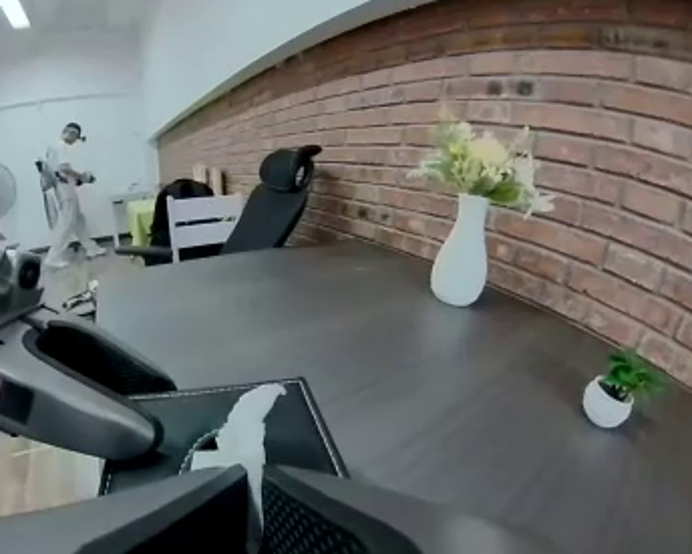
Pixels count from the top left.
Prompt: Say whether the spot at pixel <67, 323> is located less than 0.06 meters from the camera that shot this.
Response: No

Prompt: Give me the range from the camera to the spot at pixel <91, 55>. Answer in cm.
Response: 262.0 centimeters

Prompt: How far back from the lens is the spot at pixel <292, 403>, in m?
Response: 0.176 meters

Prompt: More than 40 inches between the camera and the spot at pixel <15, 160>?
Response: Yes

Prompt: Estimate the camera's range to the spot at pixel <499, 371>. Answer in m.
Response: 0.413 meters

